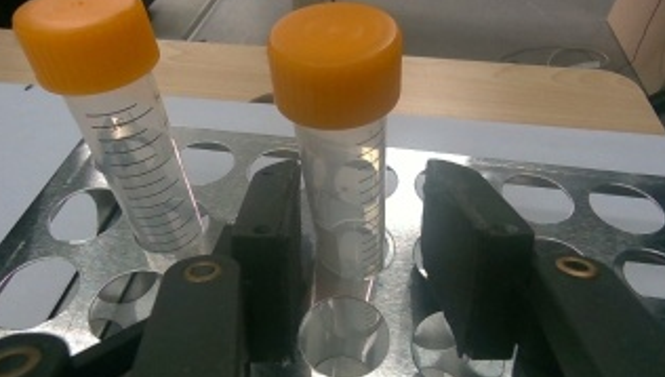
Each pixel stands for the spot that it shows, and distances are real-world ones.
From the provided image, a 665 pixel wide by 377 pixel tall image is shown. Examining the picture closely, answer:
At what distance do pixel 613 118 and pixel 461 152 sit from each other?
0.132 metres

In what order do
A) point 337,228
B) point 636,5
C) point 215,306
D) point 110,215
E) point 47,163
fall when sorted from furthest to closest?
point 636,5, point 47,163, point 110,215, point 337,228, point 215,306

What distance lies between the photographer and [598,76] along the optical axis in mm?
339

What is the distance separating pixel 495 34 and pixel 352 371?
1.912 metres

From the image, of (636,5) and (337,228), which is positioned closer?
(337,228)

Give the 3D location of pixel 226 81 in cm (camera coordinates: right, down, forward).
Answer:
(-7.5, -7.6, 32.7)

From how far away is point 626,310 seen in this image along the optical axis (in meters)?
0.060

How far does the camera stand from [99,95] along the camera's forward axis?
0.260 feet

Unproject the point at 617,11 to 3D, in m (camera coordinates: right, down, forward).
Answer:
(1.113, -0.690, 1.803)

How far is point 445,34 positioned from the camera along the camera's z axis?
5.780ft

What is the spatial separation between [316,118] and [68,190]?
0.293ft

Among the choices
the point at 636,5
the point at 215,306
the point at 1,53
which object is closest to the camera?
the point at 215,306

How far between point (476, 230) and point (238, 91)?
0.272 metres

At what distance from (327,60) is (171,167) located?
0.050 meters

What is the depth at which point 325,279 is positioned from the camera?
0.305 feet

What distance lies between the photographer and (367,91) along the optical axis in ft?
0.225

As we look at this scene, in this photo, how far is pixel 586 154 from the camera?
24.9 cm

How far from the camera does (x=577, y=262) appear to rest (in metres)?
0.071

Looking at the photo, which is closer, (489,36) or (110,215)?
(110,215)

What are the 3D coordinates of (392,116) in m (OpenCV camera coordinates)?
(0.035, -0.041, 0.268)

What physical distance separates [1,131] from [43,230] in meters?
0.183

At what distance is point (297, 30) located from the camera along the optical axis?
71 millimetres

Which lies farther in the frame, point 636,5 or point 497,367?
point 636,5
